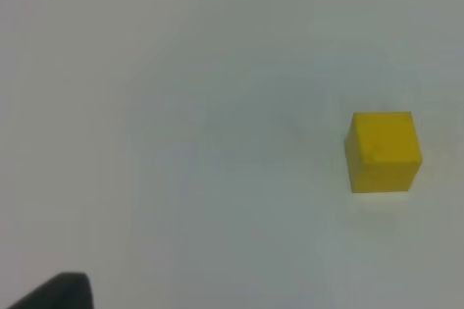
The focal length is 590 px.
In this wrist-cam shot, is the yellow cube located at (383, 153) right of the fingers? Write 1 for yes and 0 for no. 1
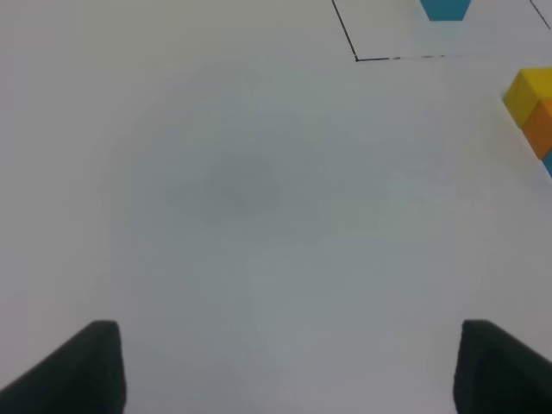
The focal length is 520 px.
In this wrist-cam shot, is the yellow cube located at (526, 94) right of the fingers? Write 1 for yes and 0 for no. 1
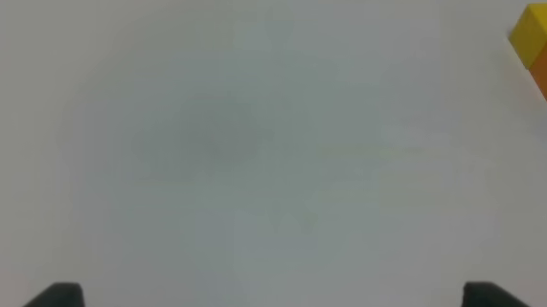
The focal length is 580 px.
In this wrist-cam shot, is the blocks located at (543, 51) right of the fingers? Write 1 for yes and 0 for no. 1
